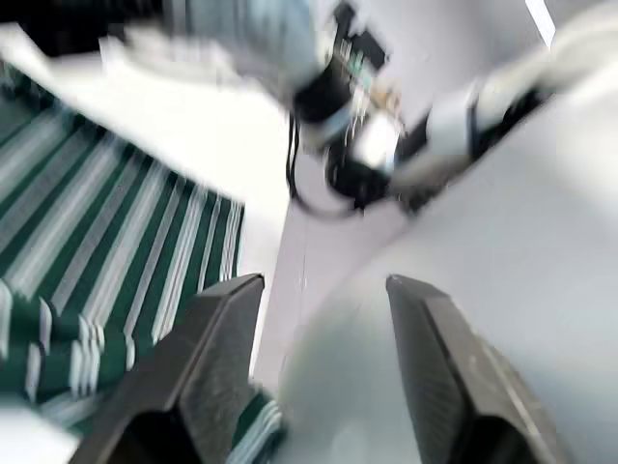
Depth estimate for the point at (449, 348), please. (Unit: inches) 2.4 in
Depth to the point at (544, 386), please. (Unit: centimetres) 12.9 cm
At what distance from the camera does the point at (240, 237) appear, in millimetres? 335 mm
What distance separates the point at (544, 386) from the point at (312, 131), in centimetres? 26.1 cm
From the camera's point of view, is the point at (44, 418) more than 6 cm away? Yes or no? yes
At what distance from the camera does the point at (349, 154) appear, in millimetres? 306 mm
